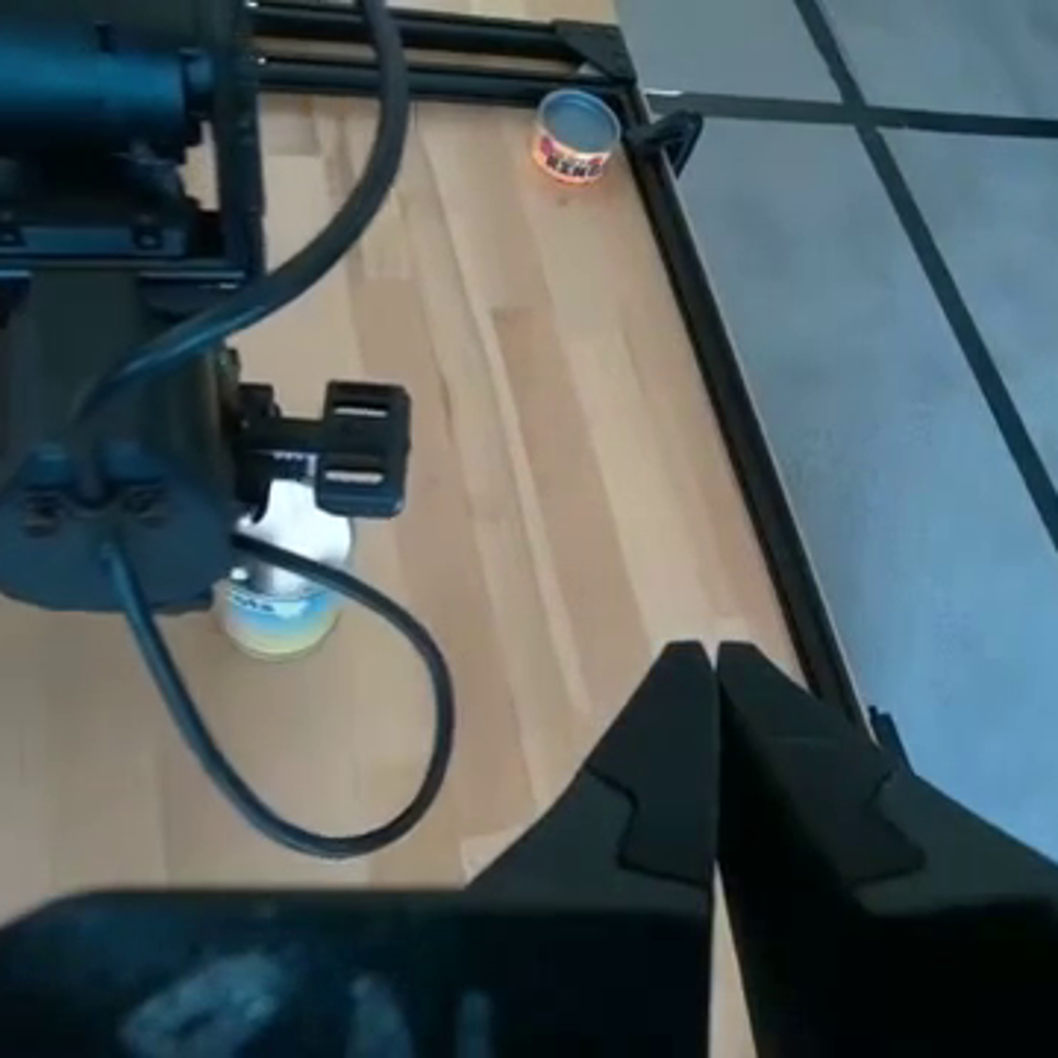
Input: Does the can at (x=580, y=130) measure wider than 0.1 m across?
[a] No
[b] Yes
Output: a
